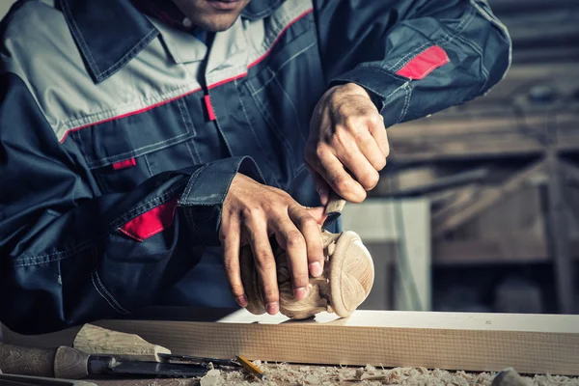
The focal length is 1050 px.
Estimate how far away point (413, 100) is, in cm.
145.7
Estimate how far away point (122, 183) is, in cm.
148.2
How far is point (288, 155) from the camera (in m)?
1.578
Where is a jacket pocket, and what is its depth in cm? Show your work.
Position in the image: (138, 146)
Endpoints: (87, 162), (194, 128)
Span in the image = sqrt((194 - 87)^2 + (162 - 128)^2) = 112 px
Actual span: about 15.8 cm
Distance = focal length * actual span / span in the image = 1050 * 15.8 / 112 = 148.1 cm
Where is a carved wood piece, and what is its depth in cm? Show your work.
Position in the image: (322, 289)
Endpoints: (246, 291), (372, 269)
Span in the image = sqrt((372 - 246)^2 + (291 - 269)^2) = 128 px
Actual span: about 14.4 cm
Distance = focal length * actual span / span in the image = 1050 * 14.4 / 128 = 118.1 cm
